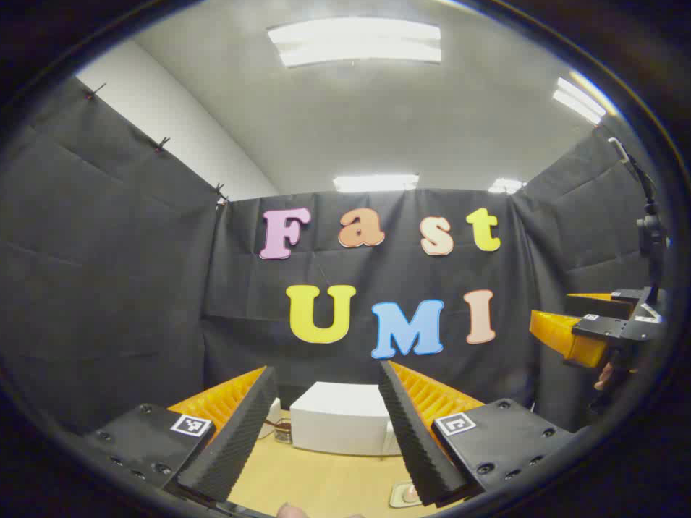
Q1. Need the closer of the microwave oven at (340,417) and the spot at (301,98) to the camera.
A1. microwave oven at (340,417)

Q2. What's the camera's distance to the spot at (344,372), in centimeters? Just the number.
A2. 103.5

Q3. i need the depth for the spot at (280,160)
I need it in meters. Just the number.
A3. 2.932

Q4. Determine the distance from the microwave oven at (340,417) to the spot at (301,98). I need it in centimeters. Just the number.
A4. 285.3

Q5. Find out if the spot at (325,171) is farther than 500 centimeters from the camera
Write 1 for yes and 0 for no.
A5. 0

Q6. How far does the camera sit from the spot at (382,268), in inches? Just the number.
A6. 47.8

